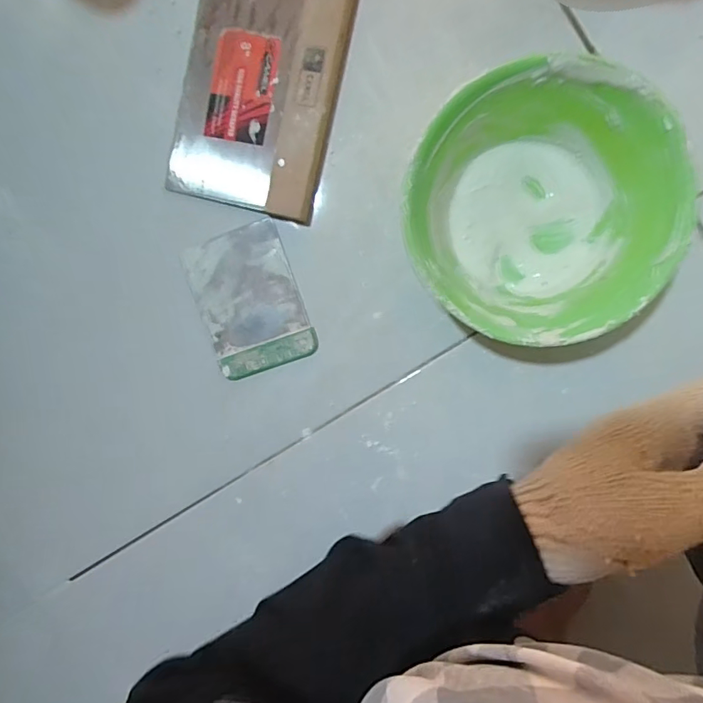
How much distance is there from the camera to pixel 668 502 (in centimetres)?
19.7

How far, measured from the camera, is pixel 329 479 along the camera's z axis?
398 millimetres

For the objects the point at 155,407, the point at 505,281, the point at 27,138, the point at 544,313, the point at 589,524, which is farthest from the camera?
the point at 155,407

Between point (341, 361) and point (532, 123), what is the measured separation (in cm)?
21.9

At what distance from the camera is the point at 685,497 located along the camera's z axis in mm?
194

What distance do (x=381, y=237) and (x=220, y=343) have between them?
0.499ft

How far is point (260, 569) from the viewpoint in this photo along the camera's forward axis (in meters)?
0.418

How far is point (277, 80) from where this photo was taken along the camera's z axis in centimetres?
35.9

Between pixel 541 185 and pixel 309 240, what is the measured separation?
0.173 meters

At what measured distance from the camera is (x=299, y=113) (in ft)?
1.158

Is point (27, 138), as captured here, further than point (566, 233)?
Yes

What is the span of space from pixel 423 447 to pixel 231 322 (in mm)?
179

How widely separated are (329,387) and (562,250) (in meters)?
0.200

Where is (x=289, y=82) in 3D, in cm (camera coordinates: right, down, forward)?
(-4.5, -19.6, 35.5)

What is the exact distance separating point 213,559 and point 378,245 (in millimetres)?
300

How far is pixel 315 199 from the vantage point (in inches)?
14.74

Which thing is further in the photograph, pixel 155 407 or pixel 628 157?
pixel 155 407

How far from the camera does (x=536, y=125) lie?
0.340 m

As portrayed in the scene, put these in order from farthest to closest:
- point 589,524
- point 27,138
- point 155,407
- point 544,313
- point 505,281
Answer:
1. point 155,407
2. point 27,138
3. point 505,281
4. point 544,313
5. point 589,524

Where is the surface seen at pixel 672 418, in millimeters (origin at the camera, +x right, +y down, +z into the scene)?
(149, 31, 226)

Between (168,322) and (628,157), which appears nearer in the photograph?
(628,157)

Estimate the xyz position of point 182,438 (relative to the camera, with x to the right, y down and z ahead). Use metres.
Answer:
(-0.206, 0.107, 0.596)

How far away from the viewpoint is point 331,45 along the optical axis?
0.344 metres
